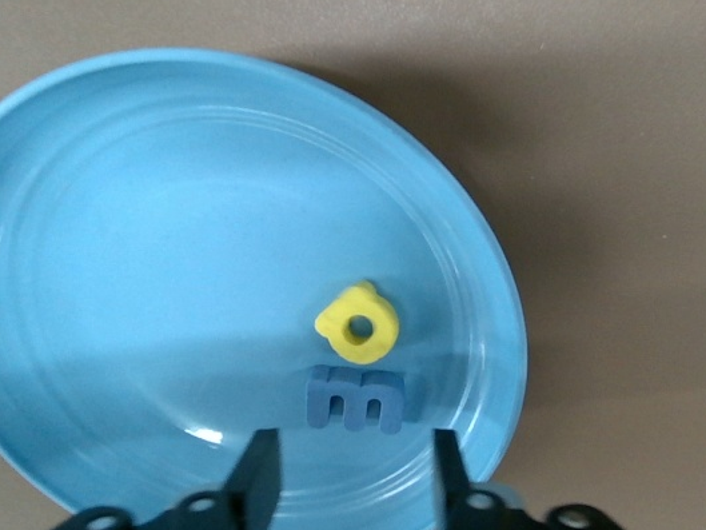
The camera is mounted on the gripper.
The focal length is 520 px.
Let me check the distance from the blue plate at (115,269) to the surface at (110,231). About 0.5 in, straight-line.
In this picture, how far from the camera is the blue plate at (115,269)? Roughly 7.3 in.
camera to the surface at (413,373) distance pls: About 7.4 in.
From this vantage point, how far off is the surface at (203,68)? Roughly 5.4 in from the viewpoint.
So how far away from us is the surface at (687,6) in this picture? Depth: 5.5 in.
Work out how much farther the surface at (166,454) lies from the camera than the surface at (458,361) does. It's 1.4 in deeper.
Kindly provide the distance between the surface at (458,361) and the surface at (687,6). Around 5.0 in.
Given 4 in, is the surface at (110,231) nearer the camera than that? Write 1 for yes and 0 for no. 0
